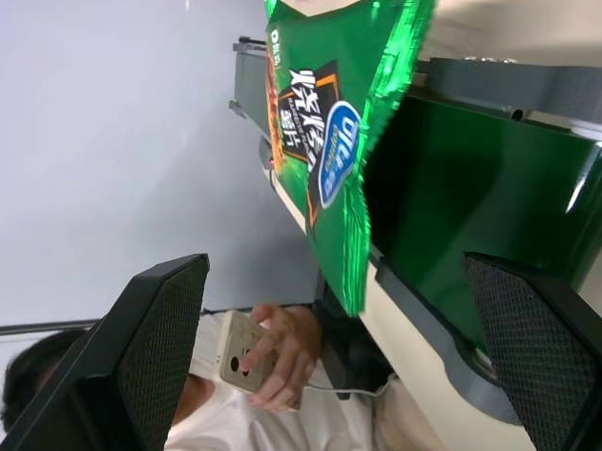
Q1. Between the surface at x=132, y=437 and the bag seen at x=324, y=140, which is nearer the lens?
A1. the surface at x=132, y=437

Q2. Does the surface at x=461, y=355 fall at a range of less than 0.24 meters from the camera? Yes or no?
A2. yes

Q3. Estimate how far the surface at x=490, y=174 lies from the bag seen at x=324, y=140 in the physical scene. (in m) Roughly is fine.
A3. around 0.07 meters

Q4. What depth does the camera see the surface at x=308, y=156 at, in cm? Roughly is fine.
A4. around 19 centimeters

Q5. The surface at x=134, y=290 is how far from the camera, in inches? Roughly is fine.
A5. around 3 inches

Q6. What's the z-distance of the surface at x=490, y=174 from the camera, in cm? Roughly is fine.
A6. around 12 centimeters

